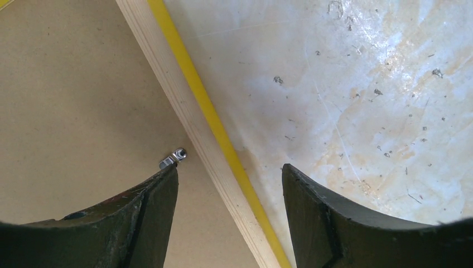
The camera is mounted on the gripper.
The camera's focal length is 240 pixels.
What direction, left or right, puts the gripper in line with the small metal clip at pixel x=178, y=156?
left
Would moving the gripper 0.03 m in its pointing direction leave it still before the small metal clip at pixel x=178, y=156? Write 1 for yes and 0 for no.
0
